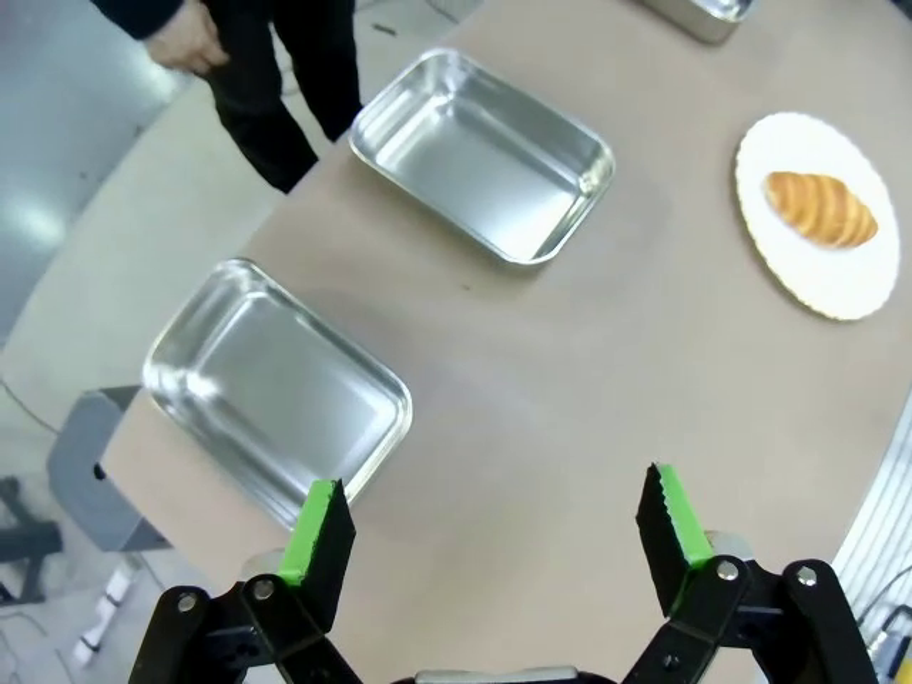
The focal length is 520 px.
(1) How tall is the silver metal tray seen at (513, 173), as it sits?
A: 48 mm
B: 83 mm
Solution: A
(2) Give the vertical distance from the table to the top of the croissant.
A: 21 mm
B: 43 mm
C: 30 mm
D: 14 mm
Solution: B
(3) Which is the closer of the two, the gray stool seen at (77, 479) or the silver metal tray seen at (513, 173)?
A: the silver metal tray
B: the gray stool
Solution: A
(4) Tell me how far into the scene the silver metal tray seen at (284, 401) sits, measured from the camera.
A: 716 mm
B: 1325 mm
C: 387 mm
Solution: C
